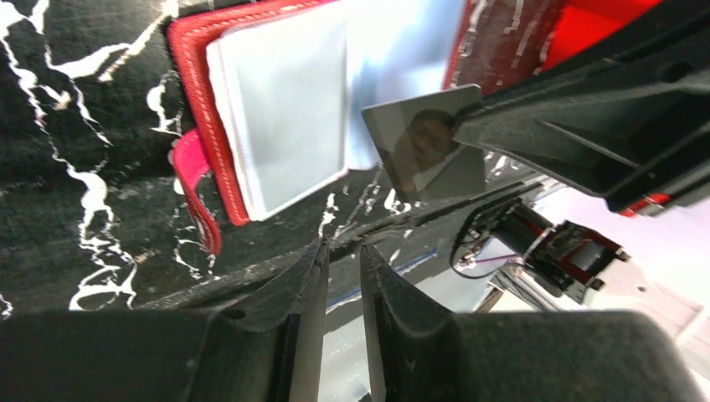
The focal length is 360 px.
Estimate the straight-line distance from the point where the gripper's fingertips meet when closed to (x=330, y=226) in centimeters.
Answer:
11.0

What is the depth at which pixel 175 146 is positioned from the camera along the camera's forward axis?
146mm

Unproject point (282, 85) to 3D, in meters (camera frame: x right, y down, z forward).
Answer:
(-0.027, -0.048, 0.147)

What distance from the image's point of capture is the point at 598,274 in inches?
16.26

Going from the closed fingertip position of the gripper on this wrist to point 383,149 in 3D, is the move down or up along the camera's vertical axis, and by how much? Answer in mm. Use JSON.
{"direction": "up", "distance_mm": 46}

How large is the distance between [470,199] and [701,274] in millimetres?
473

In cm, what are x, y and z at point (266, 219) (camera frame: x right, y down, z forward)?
(-4.7, 0.8, 21.0)

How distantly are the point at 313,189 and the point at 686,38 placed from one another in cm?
16.6

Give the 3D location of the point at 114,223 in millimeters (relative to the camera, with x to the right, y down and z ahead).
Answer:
(-98, 8, 150)

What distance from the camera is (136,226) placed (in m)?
0.16

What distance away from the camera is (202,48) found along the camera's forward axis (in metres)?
0.12

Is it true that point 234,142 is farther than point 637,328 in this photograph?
Yes

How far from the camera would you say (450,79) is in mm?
234

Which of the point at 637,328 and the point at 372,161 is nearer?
the point at 637,328

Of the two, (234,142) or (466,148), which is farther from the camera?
(466,148)

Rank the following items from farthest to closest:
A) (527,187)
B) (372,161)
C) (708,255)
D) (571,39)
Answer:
(708,255), (527,187), (571,39), (372,161)

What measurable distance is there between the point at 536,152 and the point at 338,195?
0.394 feet

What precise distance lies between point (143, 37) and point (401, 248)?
0.30m

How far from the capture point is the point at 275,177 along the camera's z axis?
0.578 feet

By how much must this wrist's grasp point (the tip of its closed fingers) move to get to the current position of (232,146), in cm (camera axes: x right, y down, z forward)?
(-4.6, -4.2, 0.2)

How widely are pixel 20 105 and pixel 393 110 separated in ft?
0.45

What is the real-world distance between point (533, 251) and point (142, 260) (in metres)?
0.45

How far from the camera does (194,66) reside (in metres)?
0.12

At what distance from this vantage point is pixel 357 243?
30.7 centimetres

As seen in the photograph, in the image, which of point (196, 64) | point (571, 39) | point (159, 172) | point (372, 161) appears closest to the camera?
point (196, 64)

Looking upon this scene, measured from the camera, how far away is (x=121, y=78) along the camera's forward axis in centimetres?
11.9

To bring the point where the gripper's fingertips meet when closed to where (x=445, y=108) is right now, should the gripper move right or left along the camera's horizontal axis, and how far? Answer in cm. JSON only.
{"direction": "right", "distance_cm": 4.7}
